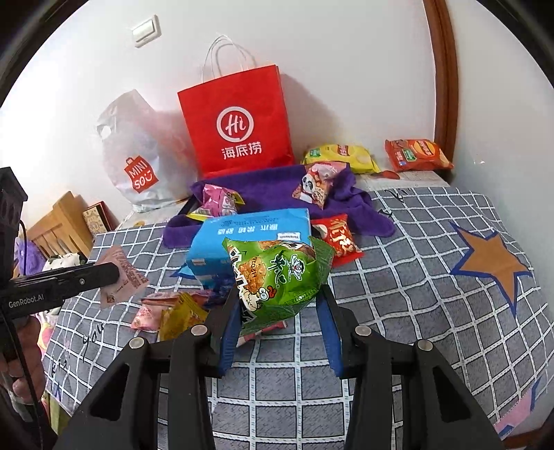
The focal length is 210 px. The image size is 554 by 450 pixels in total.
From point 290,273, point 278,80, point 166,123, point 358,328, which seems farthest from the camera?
point 166,123

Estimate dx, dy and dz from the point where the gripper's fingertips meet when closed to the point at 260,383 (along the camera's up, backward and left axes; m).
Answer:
(-0.101, -0.034, 0.021)

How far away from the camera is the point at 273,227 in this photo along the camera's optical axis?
25.7 cm

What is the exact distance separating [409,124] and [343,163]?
13.63 inches

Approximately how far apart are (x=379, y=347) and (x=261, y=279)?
0.061 meters

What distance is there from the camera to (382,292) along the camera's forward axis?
224 millimetres

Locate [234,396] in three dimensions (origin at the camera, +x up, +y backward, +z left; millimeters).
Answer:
(-152, -155, 44)

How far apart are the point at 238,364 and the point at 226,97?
1.536ft

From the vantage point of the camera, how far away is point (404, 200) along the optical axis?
1.148ft

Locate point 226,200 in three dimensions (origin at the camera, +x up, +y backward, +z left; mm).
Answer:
(57, -340, 91)

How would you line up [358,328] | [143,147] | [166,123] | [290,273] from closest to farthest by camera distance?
[358,328]
[290,273]
[143,147]
[166,123]

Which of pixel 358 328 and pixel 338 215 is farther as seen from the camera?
pixel 338 215

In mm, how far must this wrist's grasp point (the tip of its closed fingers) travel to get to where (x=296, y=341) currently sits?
99

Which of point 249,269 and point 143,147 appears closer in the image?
point 249,269

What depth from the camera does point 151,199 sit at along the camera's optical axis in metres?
0.494

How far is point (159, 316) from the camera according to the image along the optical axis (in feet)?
0.727

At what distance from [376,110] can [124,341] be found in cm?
72.8

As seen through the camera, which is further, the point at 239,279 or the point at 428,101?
the point at 428,101

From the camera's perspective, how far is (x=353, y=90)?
43.8 cm

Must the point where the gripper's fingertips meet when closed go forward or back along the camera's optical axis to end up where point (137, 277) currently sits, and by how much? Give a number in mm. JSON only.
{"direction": "forward", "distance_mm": 22}

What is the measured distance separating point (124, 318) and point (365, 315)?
324mm

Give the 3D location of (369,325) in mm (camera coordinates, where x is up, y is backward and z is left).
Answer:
(-93, -193, -92)

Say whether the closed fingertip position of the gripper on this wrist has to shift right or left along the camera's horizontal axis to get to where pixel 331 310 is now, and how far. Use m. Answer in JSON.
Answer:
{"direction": "right", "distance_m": 0.021}

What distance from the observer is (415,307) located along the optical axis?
0.637ft

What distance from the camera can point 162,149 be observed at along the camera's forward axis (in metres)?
0.419

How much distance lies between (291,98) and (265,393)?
1.919 feet

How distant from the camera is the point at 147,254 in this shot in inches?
13.69
